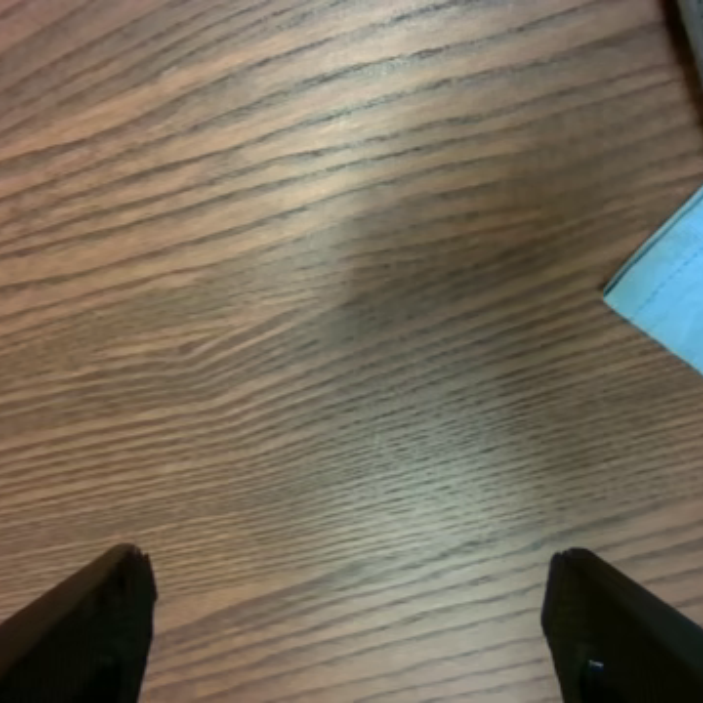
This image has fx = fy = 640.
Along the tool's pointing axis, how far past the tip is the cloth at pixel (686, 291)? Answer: 0.089 metres.
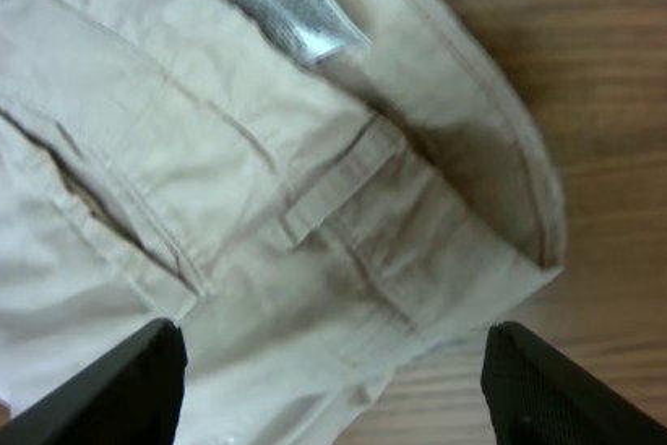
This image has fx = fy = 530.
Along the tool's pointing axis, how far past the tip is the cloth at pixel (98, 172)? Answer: 0.135 metres.
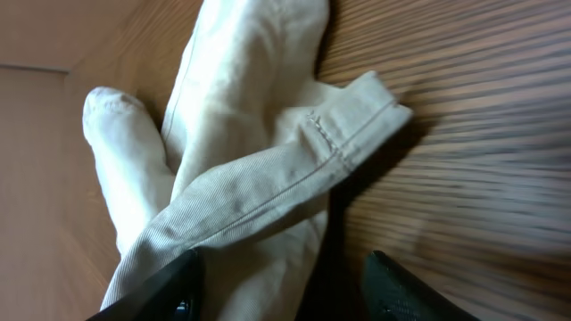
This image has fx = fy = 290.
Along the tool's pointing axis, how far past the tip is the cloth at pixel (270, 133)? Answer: 0.073 metres.
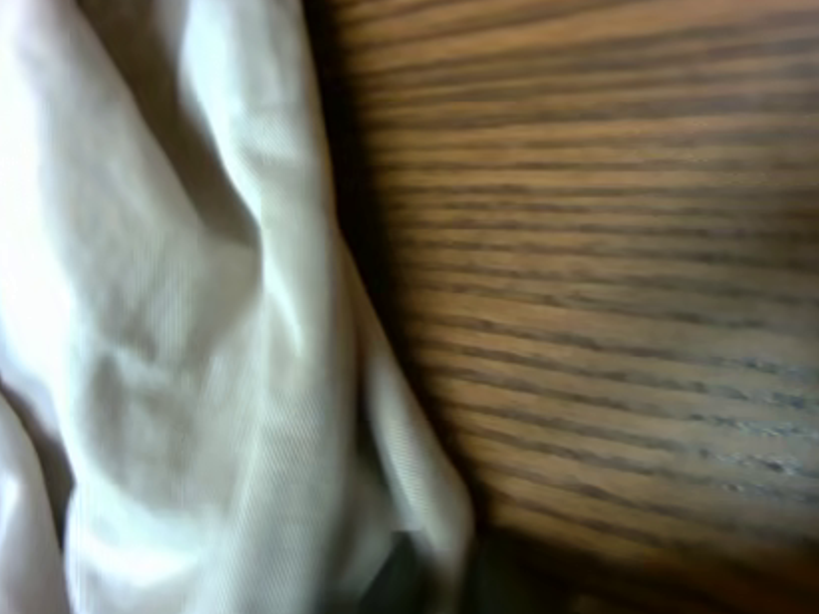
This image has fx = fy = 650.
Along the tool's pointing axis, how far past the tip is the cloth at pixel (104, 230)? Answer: 0.046 metres.
